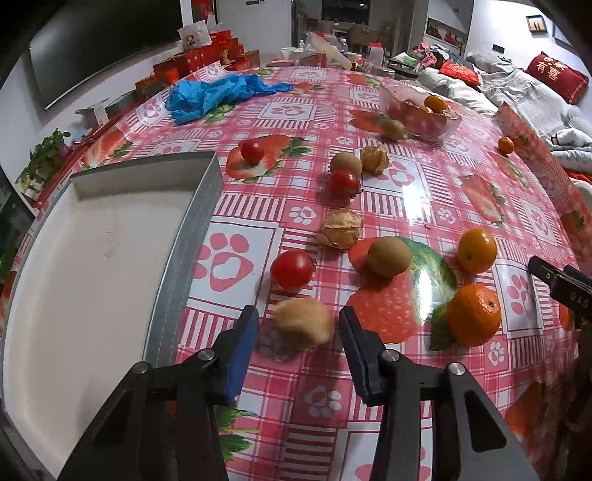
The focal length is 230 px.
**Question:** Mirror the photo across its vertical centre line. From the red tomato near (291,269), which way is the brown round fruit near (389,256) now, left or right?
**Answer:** left

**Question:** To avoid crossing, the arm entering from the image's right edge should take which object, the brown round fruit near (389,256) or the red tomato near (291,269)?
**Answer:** the brown round fruit

